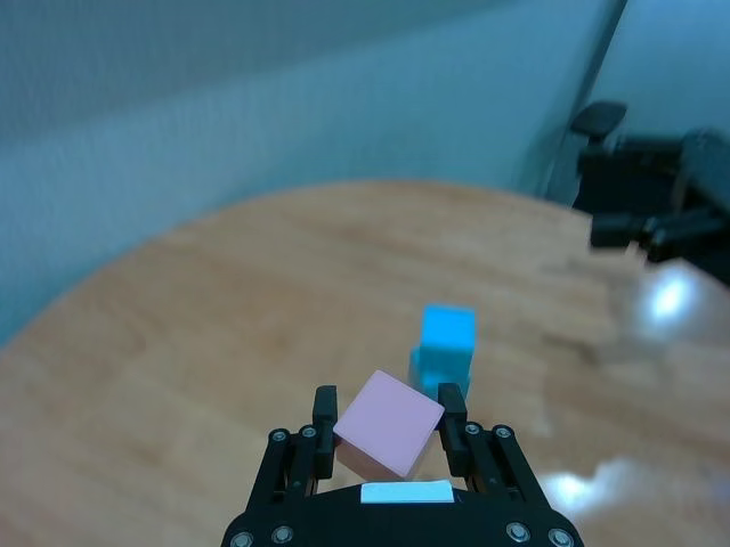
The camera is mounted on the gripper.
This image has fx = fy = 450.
The real width of the pink block is roughly 3.0 cm.
Seen from the camera, the pink block lies at a depth of 15.7 cm.
